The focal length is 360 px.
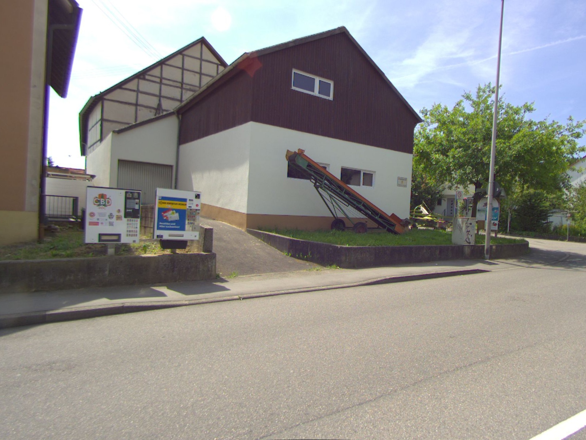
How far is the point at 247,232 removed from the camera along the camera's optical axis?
12666mm

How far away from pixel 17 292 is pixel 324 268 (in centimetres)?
639

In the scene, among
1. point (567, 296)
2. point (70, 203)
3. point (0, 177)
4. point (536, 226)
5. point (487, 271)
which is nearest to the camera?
point (567, 296)

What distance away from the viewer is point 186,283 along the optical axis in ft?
25.0

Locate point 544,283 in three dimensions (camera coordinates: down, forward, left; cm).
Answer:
(152, 866, -626)

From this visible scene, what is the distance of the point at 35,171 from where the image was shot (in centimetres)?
938

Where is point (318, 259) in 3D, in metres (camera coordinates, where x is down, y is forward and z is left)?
(1.11, 10.61, -0.75)

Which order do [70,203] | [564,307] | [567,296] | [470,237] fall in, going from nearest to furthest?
[564,307] → [567,296] → [470,237] → [70,203]

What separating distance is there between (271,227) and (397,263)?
185 inches

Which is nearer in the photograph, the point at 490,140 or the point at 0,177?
the point at 0,177

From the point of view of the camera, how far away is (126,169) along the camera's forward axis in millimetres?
17680

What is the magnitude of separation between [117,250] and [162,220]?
1.20m

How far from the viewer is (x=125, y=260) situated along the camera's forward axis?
291 inches

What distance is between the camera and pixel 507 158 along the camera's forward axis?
48.5ft

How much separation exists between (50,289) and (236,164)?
25.8 feet

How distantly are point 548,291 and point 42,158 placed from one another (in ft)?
41.2

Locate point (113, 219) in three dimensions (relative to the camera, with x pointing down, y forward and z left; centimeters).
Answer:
(-1, 720, 347)

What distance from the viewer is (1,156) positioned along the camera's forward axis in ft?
29.5

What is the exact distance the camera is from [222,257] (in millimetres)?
9664

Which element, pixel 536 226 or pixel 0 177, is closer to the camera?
pixel 0 177

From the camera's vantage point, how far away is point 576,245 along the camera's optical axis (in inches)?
853

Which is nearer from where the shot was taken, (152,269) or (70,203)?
(152,269)

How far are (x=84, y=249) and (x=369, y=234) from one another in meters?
8.41
